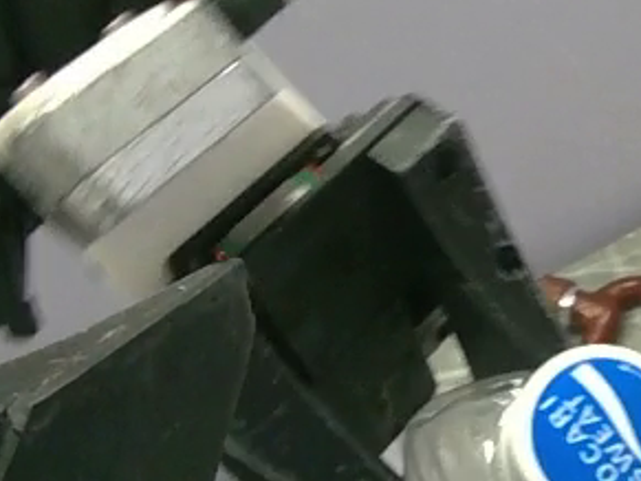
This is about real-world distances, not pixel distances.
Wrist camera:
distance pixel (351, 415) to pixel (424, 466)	4.6 centimetres
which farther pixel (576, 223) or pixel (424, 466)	Pixel (576, 223)
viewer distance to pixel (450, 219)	23.2 centimetres
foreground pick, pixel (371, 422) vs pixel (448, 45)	Pixel (371, 422)
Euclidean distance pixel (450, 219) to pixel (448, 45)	41.9 centimetres
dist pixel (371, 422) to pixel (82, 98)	13.1 centimetres
